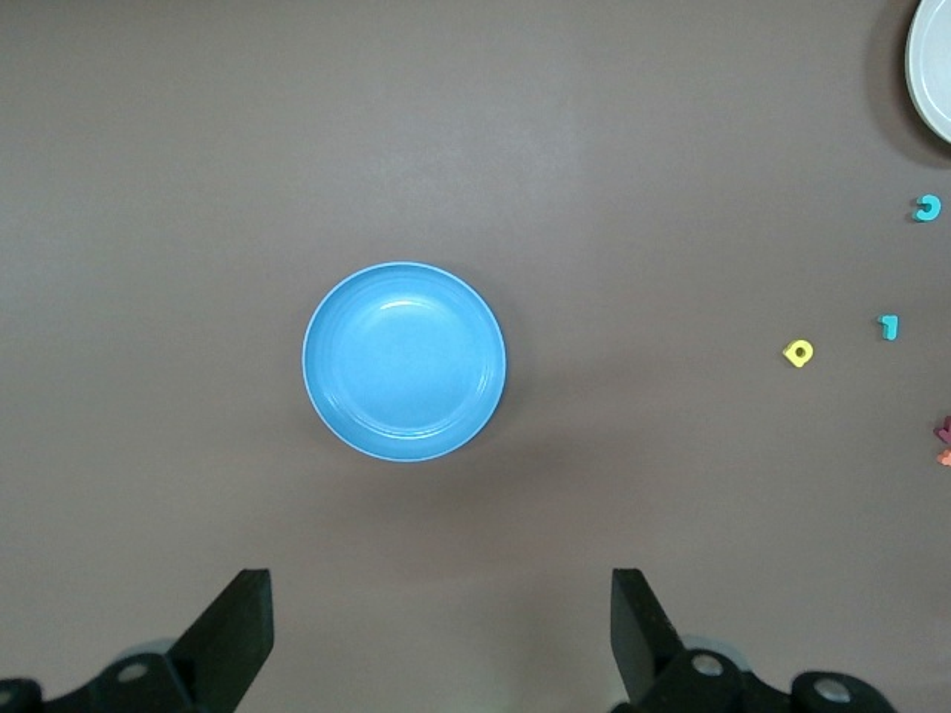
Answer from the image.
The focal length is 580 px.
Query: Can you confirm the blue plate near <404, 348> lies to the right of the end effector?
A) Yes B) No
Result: B
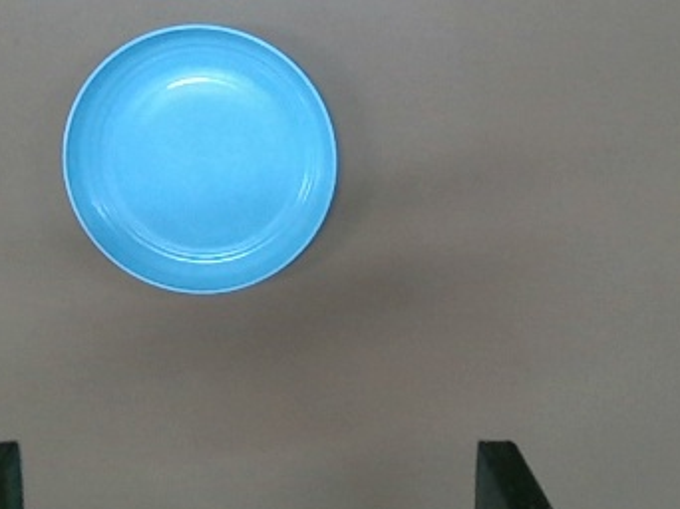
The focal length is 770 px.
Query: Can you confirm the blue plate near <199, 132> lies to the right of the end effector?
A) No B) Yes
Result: A
